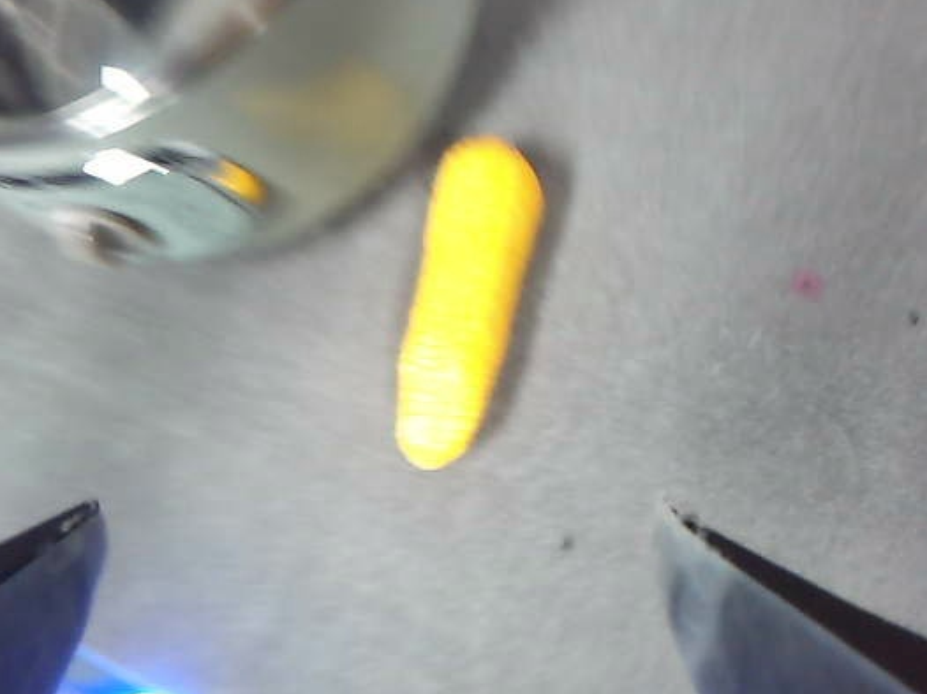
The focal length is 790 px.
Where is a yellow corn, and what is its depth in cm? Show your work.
Pixel: (489, 205)
Endpoints: (430, 468), (501, 141)
Size in the image = √((501 - 430)² + (468 - 141)²) = 335 px
Physical size ≈ 13.3 cm
Distance from the camera = focal length · physical size / size in the image = 790 · 13.3 / 335 = 31.4 cm
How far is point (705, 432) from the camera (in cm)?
30.1
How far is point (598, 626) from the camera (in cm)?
30.1
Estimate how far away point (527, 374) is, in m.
0.330
